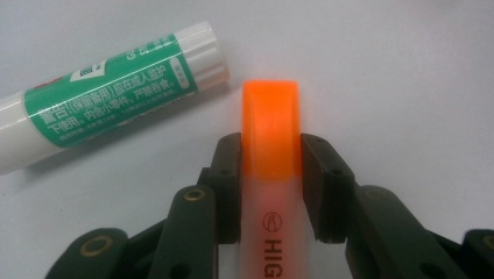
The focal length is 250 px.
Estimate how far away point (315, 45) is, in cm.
12.2
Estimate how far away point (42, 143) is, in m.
0.090
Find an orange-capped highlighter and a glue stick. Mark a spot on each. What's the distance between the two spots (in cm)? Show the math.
Orange-capped highlighter: pixel (273, 215), depth ≈ 8.3 cm
Glue stick: pixel (55, 114), depth ≈ 8.7 cm
Gap in the image plane ≈ 8.2 cm
Depth gap = 8.7 - 8.3 = 0.4 cm
Distance = √(gap in the image plane² + depth gap²) = √(8.2² + 0.4²) = 8.2 cm
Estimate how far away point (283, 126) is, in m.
0.086
